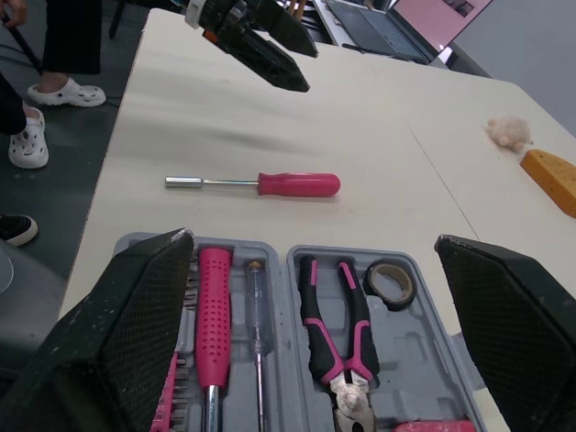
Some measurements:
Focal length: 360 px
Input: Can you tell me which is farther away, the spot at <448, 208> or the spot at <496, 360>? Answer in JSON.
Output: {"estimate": "spot at <448, 208>"}
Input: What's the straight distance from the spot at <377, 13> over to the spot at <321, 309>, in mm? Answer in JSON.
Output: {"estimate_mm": 1259}
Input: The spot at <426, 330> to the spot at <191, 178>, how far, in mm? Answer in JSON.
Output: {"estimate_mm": 245}
